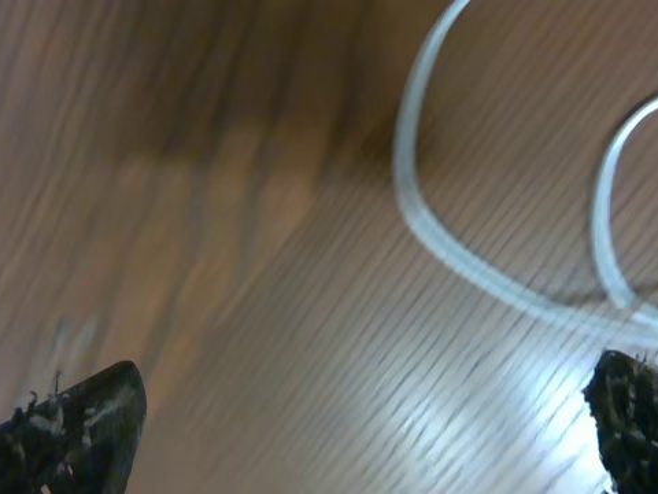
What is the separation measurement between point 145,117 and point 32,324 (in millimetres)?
105

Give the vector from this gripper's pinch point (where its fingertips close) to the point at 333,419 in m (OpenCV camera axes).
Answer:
(-0.003, 0.037, 0.090)

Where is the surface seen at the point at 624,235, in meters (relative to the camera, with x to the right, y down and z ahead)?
(0.106, -0.004, 0.153)

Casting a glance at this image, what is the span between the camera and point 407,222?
165mm

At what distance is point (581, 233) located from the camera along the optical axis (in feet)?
0.508

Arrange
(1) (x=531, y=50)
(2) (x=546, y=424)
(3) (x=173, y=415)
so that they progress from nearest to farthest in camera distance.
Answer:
(1) (x=531, y=50), (2) (x=546, y=424), (3) (x=173, y=415)

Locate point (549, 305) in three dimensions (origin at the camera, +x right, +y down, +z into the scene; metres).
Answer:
(0.083, 0.022, 0.162)

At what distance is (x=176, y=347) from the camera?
19.0cm

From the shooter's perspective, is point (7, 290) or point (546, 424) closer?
point (546, 424)

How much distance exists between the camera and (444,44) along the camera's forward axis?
15.1 centimetres

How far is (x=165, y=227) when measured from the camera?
18.1 centimetres

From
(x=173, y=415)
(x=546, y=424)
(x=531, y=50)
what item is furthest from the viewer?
(x=173, y=415)

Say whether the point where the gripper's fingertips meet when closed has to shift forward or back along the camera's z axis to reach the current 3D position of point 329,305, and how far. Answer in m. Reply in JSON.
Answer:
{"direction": "forward", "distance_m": 0.081}

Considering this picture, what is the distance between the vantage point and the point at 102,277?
190mm

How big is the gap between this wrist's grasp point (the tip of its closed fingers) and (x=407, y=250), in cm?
8.3

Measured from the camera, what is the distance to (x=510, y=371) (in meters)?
0.169

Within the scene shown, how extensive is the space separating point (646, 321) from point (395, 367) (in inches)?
3.74

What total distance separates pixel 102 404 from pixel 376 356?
11.0 centimetres

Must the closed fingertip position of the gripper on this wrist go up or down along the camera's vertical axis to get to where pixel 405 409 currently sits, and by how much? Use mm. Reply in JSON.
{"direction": "down", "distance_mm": 32}

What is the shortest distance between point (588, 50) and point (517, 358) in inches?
4.46

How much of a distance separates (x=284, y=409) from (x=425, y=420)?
5.9 cm

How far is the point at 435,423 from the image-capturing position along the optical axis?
0.178m

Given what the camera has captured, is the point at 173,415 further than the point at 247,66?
Yes

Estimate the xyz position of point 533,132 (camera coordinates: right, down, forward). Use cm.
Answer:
(7.2, -4.0, 15.2)

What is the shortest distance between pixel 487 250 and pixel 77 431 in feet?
0.442

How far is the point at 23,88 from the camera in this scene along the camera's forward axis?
0.179 m

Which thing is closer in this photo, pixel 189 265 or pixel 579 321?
pixel 579 321
